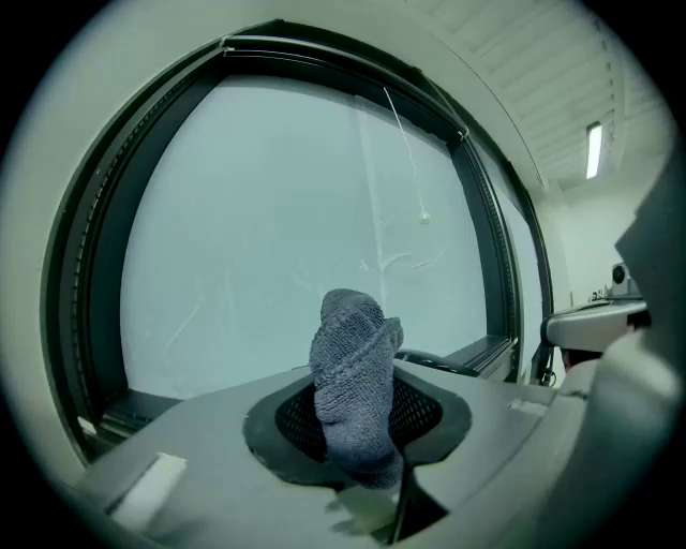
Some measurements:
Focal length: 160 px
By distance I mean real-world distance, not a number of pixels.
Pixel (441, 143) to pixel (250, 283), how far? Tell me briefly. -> 77.4 centimetres
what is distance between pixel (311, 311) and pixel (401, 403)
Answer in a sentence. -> The distance is about 15.6 centimetres.
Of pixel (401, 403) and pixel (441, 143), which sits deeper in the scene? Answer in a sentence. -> Pixel (441, 143) is further.
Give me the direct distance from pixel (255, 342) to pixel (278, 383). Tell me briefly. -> Approximately 13.4 centimetres.
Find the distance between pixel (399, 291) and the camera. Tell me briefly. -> 26.3 centimetres, roughly.
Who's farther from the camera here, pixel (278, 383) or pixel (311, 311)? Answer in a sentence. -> Pixel (311, 311) is further away.
